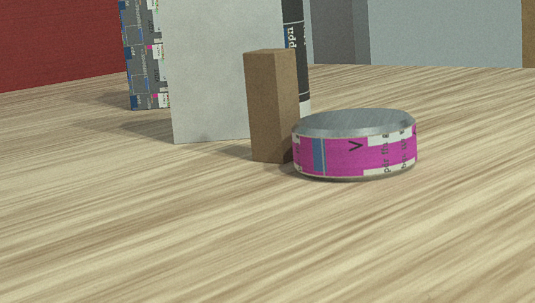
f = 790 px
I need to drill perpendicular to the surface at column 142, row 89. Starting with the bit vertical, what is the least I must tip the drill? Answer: 90°.
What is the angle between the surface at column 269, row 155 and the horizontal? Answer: 90°.
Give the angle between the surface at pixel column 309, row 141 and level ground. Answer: 90°.
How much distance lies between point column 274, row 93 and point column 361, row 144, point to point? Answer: 9 centimeters.
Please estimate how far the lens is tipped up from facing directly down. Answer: 77°.
